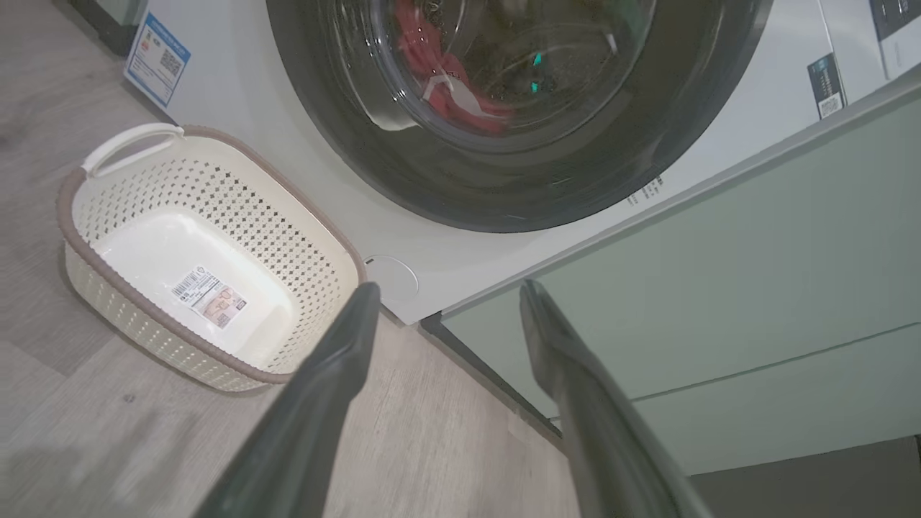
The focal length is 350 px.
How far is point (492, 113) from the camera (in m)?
0.517
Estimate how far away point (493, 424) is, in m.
0.896
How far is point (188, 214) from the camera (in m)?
0.519
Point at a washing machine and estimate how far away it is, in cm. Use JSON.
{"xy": [487, 128], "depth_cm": 51.6}
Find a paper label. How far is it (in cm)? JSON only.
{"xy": [212, 299], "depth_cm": 50.1}
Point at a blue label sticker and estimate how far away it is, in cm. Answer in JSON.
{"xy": [158, 60], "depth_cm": 48.0}
